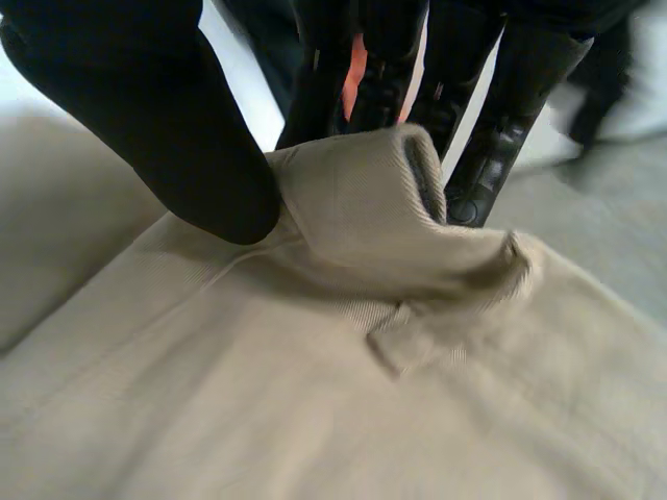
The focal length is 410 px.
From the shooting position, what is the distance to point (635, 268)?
61.8 centimetres

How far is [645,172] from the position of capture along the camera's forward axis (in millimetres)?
708

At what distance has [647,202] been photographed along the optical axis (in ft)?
2.206

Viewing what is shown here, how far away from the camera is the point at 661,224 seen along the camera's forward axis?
2.101 feet

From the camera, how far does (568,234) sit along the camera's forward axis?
70.4 cm

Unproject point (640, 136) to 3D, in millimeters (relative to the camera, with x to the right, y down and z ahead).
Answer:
(576, -204, 754)

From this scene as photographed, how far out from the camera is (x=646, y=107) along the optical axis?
0.716 m

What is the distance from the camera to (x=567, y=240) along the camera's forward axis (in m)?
0.699

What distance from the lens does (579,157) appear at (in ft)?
2.599
